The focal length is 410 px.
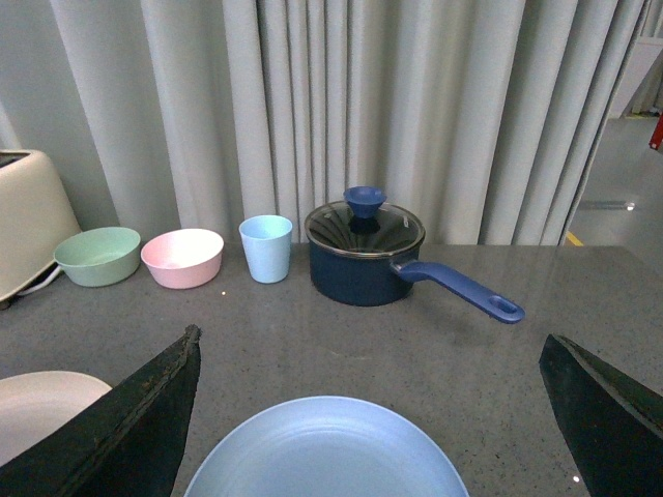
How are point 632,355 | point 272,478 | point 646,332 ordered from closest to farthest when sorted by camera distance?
point 272,478 < point 632,355 < point 646,332

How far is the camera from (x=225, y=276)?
2.042 feet

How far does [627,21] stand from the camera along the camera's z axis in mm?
528

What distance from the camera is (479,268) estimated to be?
66.0cm

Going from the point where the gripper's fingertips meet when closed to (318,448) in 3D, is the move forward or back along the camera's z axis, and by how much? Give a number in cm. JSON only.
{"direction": "forward", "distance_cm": 27.1}

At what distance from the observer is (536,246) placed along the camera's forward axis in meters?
0.72

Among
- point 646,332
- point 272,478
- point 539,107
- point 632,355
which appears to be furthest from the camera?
point 539,107

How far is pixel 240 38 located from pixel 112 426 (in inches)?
22.29

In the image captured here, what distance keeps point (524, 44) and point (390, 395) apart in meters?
0.51

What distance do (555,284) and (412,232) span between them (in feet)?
0.82

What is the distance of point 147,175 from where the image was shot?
2.223 ft

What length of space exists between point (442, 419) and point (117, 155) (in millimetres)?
587

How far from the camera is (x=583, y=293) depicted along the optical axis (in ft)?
1.98

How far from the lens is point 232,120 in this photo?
628 mm

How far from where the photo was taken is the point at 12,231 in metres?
0.55

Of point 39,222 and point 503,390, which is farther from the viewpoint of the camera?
point 39,222

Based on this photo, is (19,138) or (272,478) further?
(19,138)

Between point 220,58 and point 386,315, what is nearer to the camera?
point 386,315

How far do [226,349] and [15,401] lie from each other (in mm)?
207

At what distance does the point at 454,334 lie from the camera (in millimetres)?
516

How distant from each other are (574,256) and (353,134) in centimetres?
42.7

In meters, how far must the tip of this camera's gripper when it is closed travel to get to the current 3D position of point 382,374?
0.38

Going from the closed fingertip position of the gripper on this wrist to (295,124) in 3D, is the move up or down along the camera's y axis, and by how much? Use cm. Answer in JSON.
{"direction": "up", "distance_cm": 21.3}

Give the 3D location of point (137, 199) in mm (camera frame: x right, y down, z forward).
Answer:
(-323, -90, 682)

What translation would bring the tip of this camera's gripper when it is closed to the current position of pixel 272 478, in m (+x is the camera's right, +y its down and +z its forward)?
(-0.058, 0.168, 0.246)

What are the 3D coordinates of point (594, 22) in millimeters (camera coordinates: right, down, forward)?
(339, -300, 529)

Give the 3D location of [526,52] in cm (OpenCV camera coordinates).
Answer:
(27.2, -28.2, 57.1)
